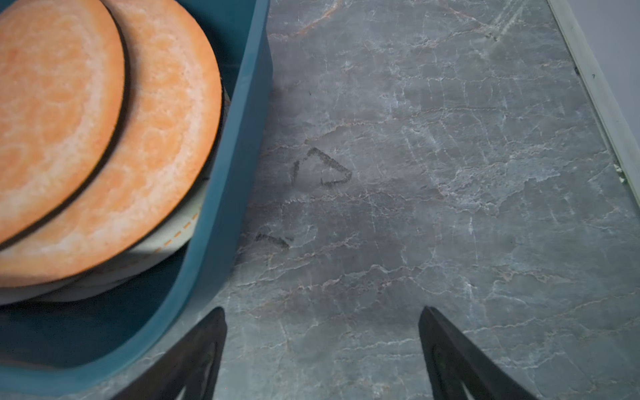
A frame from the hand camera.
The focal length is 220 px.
**how much further does the gripper need to advance to be level with the orange coaster at [147, 175]
Options: 7.2 centimetres | 20.7 centimetres | 12.2 centimetres | 35.1 centimetres**
7.2 centimetres

**Need the vertical delta between the gripper's pointing axis and the orange coaster at [147, 175] in end-effector coordinates.
Options: up by 3.4 centimetres | down by 3.4 centimetres**
up by 3.4 centimetres

**Looking at the gripper, is the orange coaster at [147, 175] off to its left or its right?
Options: left | right**
left

